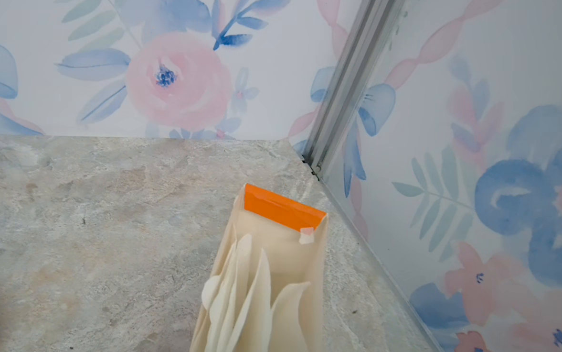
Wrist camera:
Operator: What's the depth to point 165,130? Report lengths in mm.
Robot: It's about 455 millimeters away.
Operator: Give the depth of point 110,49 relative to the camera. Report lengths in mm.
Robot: 368 millimeters, roughly.
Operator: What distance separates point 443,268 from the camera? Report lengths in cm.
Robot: 39.4 centimeters.
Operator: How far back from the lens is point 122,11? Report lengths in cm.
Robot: The camera is 35.3 centimeters from point 122,11.
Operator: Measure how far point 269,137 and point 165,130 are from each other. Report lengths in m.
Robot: Straight line: 0.167 meters.
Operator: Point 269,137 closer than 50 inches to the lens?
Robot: Yep.
